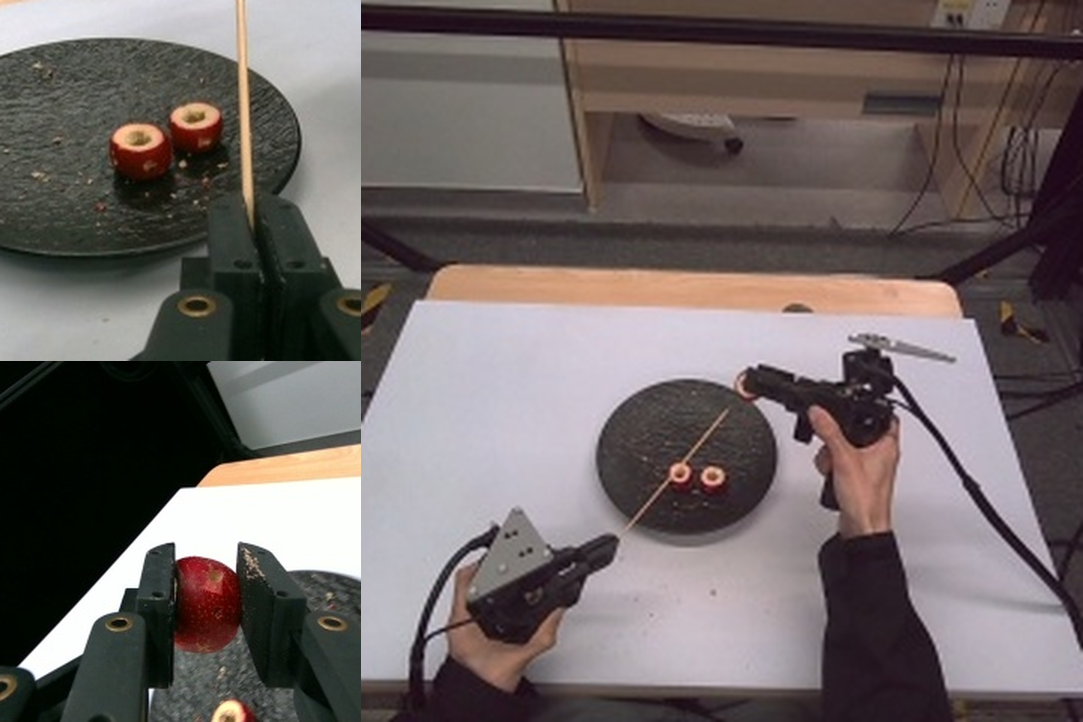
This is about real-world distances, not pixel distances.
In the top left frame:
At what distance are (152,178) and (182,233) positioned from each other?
5.0 cm

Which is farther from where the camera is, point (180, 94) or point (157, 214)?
point (180, 94)

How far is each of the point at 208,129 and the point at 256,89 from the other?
0.064m

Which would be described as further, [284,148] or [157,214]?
[284,148]

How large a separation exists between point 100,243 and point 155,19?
0.296m

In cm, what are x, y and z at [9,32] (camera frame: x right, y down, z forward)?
(-14.0, -12.1, 39.0)

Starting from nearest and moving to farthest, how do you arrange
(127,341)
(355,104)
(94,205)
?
1. (127,341)
2. (94,205)
3. (355,104)

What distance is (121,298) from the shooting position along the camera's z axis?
0.189 metres

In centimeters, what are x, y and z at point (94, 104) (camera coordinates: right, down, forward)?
(-5.3, -4.7, 28.8)

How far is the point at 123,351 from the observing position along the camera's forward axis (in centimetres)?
17.0

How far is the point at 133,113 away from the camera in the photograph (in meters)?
0.282

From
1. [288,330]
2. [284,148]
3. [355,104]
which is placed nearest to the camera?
[288,330]

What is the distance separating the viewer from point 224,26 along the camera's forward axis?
0.424m

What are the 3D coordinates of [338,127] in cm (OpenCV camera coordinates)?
(10.4, -3.5, 29.8)

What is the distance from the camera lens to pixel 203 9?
455 millimetres

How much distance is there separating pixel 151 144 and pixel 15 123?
9.0cm

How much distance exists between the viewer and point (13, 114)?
0.270 meters

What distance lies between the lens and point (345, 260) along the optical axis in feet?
0.682

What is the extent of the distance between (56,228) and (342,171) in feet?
0.531

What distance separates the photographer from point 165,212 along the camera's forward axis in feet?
0.688

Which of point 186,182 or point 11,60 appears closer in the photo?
point 186,182

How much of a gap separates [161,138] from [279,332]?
16.1 cm

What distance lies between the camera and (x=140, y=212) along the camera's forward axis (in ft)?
0.692
